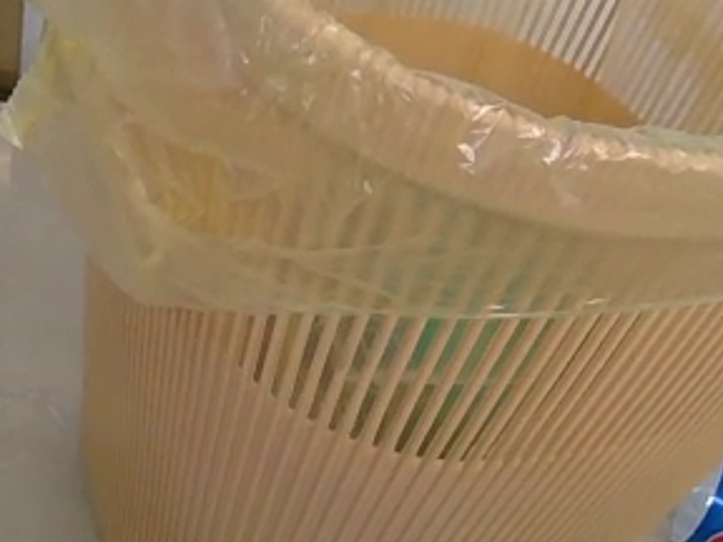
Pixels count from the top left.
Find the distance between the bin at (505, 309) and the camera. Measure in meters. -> about 0.201 meters
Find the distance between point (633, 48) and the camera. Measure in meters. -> about 0.412 meters
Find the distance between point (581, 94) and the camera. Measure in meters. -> about 0.436 meters
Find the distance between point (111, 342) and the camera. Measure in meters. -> about 0.334 meters
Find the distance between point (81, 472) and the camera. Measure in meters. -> about 0.445 meters
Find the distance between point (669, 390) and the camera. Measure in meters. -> about 0.252 meters
